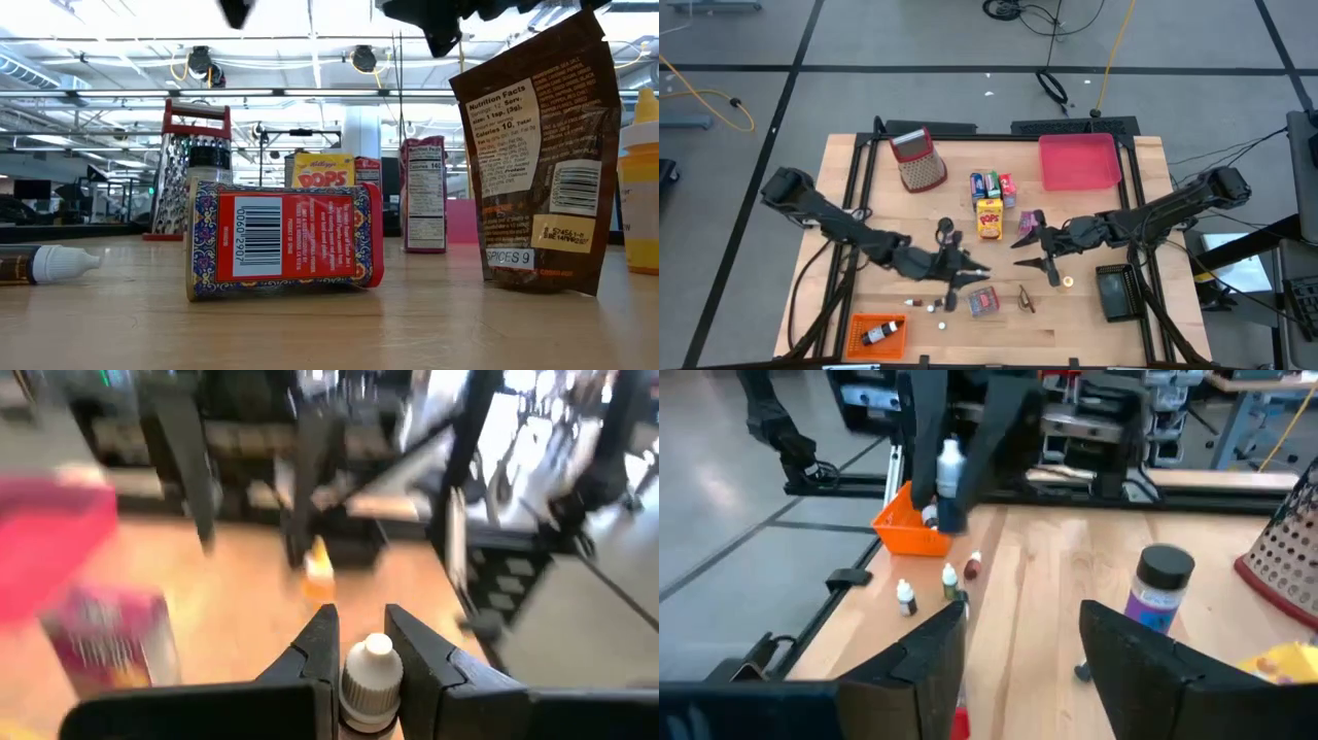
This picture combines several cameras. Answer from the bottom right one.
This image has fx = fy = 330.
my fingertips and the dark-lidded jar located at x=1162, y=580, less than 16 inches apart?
yes
